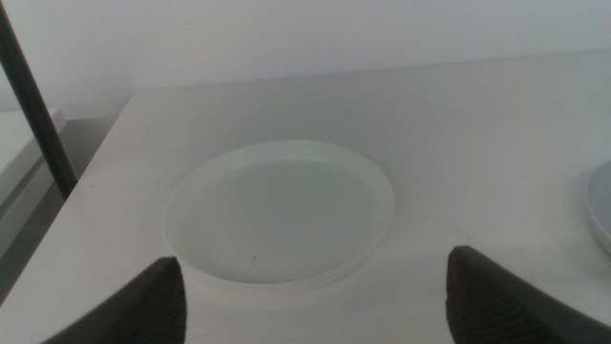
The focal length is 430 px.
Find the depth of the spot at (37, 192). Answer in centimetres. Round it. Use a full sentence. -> The depth at the spot at (37, 192) is 51 cm.
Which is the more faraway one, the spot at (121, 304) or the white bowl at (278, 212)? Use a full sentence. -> Ranking the spot at (121, 304) and the white bowl at (278, 212) by depth, the farther comes out as the white bowl at (278, 212).
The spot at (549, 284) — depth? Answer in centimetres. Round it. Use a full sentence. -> The camera is separated from the spot at (549, 284) by 28 cm.
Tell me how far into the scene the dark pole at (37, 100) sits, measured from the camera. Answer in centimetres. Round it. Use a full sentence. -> From the lens, the dark pole at (37, 100) is about 39 cm away.
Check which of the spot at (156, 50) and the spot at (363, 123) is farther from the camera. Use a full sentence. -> As for the spot at (156, 50) and the spot at (363, 123), the farther away is the spot at (156, 50).
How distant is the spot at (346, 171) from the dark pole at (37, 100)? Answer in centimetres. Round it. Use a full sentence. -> A string stretched from the dark pole at (37, 100) to the spot at (346, 171) would measure 28 cm.
